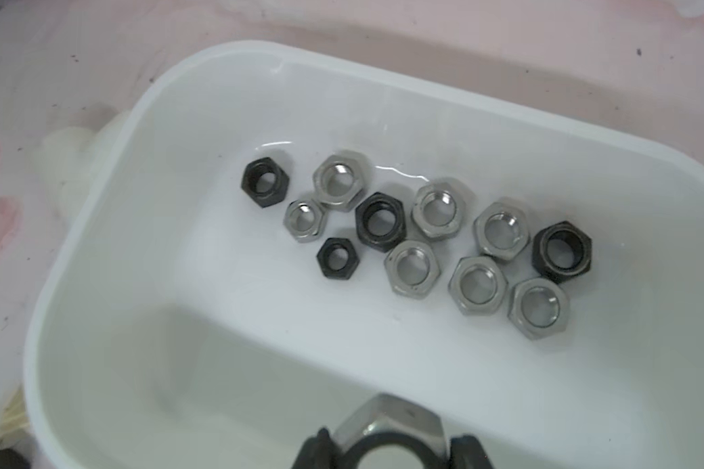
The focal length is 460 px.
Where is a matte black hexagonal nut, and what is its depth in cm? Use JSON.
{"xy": [264, 184], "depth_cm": 23.6}
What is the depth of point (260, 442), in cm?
20.6
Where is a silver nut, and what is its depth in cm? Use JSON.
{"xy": [476, 285], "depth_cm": 21.3}
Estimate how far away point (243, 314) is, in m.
0.222
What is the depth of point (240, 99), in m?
0.215
